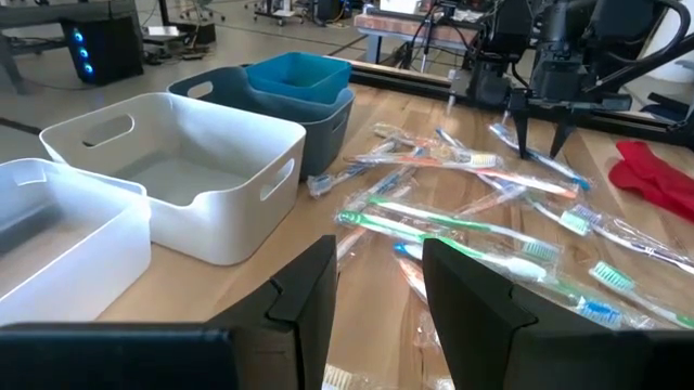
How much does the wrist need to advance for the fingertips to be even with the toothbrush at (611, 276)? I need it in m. 0.174 metres
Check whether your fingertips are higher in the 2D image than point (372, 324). Yes
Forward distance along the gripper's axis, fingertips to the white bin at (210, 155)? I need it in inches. 12.0 inches
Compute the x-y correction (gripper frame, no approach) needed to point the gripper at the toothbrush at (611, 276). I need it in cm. 22.4 centimetres to the right, 11.7 centimetres down
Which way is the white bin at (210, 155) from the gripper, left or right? Left
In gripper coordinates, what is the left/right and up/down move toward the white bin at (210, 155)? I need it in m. 0.172 metres to the left, 0.037 metres down
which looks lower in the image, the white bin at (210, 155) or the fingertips The fingertips
